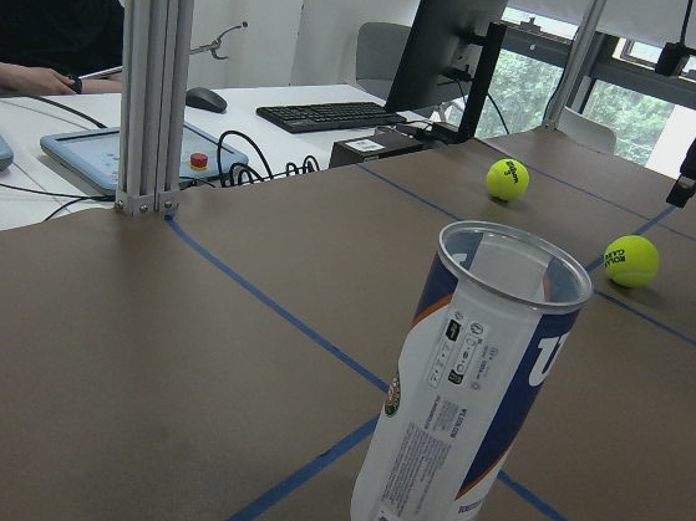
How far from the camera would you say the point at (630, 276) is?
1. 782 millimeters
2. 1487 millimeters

1

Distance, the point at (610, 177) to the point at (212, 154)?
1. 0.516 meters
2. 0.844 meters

2

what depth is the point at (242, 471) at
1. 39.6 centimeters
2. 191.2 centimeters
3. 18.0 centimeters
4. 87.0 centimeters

1

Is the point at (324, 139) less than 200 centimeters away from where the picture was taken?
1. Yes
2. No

1

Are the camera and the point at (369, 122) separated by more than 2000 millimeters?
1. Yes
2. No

2

